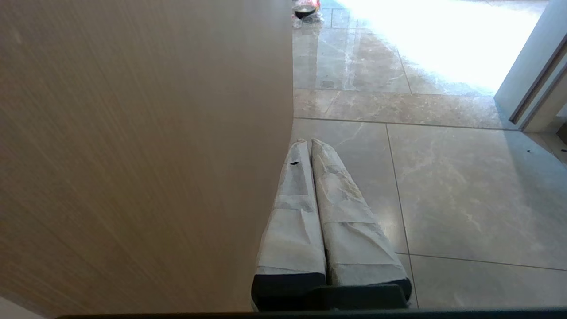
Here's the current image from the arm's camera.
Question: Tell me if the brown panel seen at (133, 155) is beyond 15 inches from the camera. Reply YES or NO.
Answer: NO.

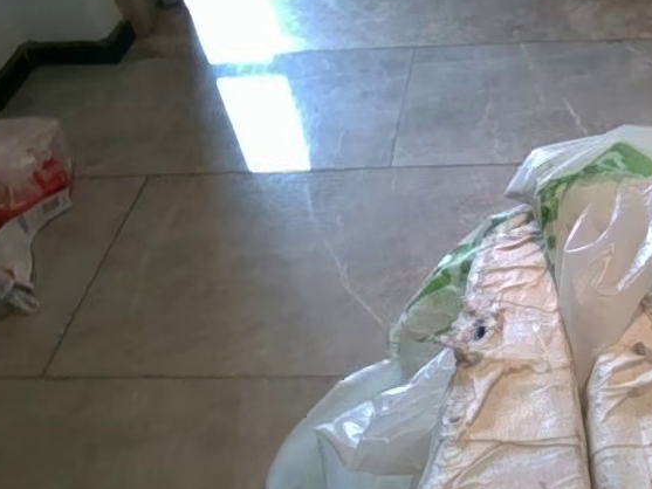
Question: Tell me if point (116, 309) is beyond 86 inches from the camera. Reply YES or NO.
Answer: NO.

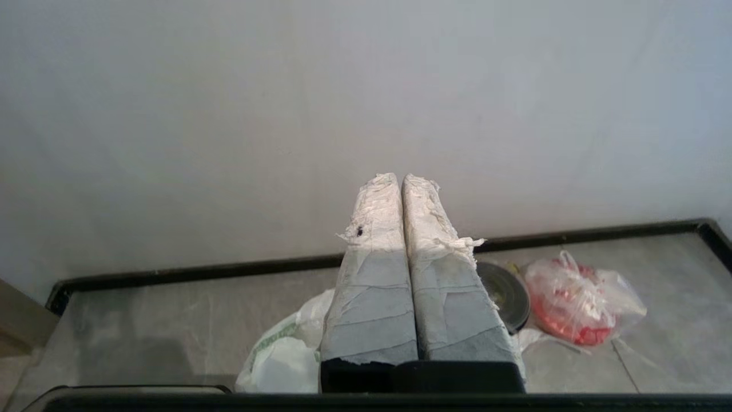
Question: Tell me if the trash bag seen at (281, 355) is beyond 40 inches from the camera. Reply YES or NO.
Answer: NO.

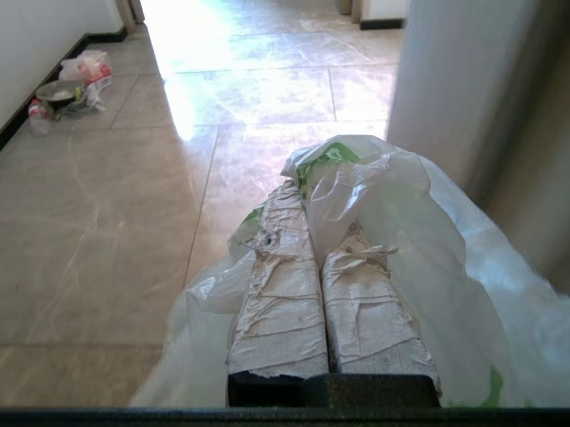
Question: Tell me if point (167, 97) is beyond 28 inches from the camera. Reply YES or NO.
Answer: YES.

